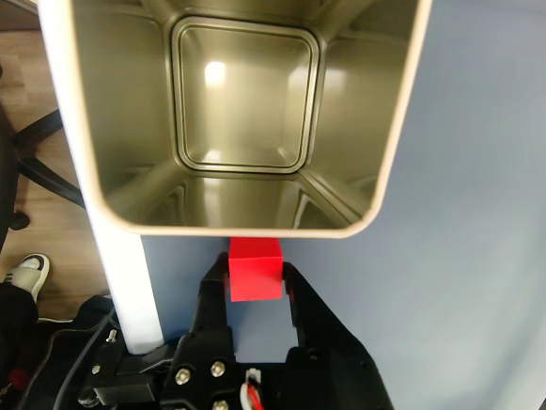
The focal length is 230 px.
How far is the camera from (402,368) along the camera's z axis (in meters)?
0.231

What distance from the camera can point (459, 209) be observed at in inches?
7.61

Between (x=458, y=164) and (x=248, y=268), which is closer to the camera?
(x=248, y=268)

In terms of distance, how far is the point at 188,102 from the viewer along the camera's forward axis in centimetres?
13.5

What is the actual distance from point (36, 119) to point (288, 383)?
933mm

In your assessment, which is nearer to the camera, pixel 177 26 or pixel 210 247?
pixel 177 26

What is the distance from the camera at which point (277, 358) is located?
207 mm

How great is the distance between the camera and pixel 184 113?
136mm

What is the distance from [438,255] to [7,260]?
3.839 ft

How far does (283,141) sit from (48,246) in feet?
3.183

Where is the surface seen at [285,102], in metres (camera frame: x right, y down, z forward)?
(0.007, -0.062, 0.143)

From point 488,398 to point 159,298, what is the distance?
1.242ft

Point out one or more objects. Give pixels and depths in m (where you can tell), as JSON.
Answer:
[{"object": "red cube", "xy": [256, 270], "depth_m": 0.134}, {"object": "empty container", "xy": [243, 193]}]

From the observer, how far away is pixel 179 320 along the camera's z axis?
0.172m

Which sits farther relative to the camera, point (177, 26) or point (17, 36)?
point (17, 36)

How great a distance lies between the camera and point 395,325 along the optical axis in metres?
0.216

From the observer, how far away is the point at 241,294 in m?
0.137

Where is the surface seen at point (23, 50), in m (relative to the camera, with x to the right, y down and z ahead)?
(-0.674, -0.417, 0.595)
